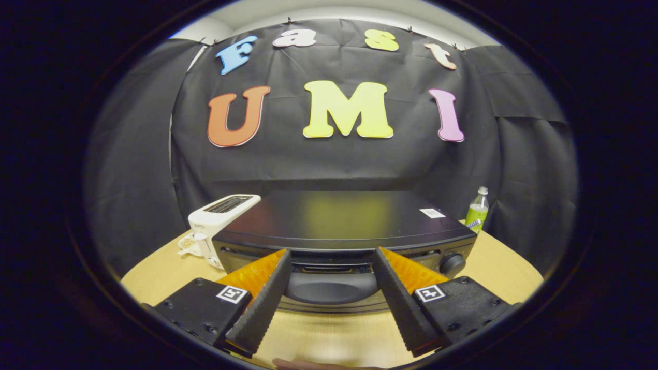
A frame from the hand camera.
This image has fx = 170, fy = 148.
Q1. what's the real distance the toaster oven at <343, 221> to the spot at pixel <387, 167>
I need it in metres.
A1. about 0.457 meters

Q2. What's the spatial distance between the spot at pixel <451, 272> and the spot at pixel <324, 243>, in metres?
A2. about 0.158 meters

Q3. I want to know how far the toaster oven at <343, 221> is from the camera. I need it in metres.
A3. about 0.202 meters

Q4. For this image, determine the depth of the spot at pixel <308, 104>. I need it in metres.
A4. about 0.589 meters

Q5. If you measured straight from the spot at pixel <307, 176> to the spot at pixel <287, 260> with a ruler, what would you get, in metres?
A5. about 0.480 meters

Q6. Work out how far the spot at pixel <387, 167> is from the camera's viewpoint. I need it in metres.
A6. about 0.594 meters

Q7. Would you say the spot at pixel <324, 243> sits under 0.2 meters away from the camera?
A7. yes

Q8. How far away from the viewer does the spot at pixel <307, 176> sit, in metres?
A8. about 0.591 meters

